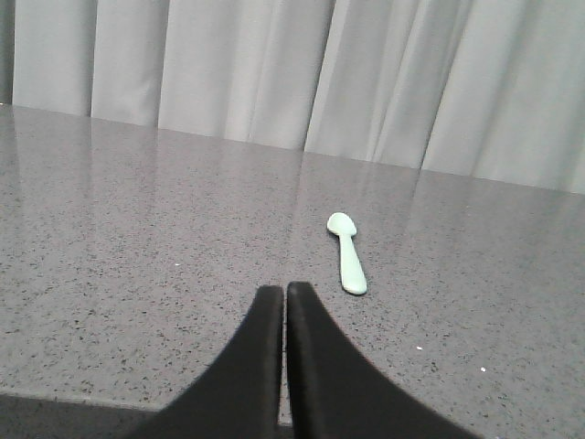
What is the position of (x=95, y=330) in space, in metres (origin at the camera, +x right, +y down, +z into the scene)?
(-0.119, 0.083, 0.293)

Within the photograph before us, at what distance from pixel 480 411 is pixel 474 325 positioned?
10.3 cm

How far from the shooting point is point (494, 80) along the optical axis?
2.643ft

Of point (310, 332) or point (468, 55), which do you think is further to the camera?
point (468, 55)

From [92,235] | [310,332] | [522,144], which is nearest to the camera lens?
[310,332]

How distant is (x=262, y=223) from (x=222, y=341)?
0.208 meters

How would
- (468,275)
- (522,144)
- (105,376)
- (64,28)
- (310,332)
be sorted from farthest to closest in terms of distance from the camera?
(522,144) > (64,28) > (468,275) > (105,376) > (310,332)

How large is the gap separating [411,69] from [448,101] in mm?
92

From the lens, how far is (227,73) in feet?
2.683

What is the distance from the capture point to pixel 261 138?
0.847 metres

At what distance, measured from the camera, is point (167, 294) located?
13.51 inches

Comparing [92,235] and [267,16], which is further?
[267,16]

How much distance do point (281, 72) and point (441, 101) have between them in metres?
0.296

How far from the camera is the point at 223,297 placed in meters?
0.350

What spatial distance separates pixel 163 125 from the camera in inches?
32.80

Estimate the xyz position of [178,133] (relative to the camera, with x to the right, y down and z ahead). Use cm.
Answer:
(-18.6, -12.2, 82.0)

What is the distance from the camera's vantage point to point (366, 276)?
1.386 ft

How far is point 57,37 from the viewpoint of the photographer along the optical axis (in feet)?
2.556

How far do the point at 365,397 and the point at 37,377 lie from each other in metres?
0.241

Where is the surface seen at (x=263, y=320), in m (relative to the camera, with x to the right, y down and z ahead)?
(-0.004, 0.025, 0.097)

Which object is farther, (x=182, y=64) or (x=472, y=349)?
(x=182, y=64)

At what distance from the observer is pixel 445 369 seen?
31.5cm

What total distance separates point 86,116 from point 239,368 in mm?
839
